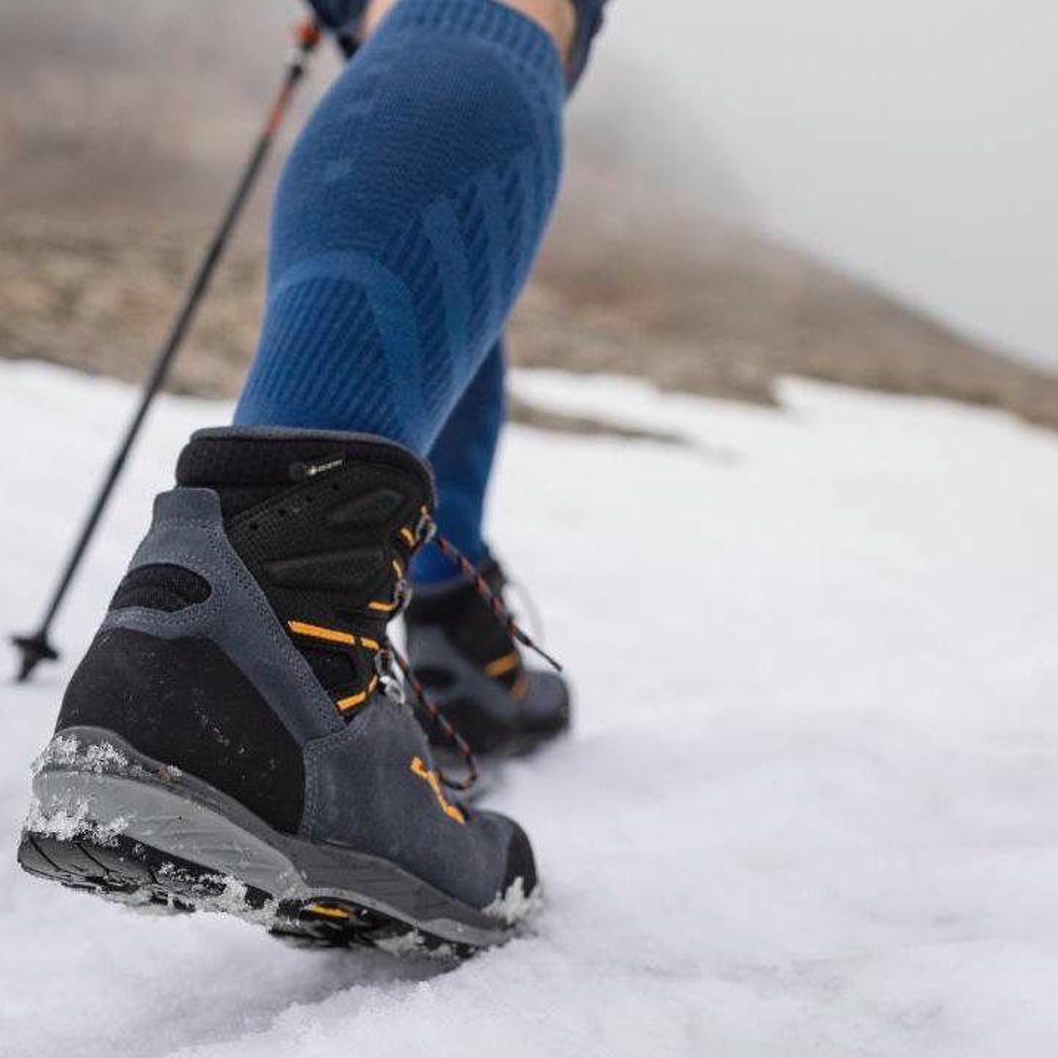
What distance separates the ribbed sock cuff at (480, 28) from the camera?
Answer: roughly 817 millimetres
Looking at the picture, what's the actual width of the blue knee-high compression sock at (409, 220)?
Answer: roughly 131 millimetres
